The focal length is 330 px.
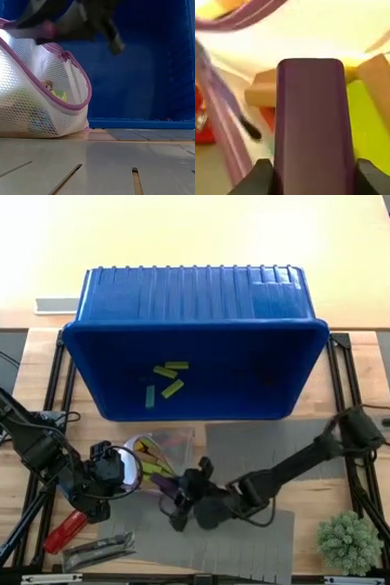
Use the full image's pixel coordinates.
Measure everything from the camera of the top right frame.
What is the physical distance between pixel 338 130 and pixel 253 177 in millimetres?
31

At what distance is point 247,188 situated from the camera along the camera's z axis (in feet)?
0.263

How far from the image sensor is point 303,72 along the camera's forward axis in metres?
0.119

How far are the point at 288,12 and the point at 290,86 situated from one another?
5.8cm

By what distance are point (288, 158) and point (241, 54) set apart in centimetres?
7.8

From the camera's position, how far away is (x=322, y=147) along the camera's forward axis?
0.099 meters

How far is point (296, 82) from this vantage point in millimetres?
116

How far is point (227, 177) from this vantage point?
0.285m

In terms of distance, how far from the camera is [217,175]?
289 mm

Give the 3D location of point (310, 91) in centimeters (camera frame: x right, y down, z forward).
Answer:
(0.6, -0.2, 11.3)

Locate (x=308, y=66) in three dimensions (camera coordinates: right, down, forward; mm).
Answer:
(6, -11, 121)

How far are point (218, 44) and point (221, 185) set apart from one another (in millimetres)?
163

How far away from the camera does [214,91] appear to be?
0.155m

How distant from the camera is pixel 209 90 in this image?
15.5 centimetres
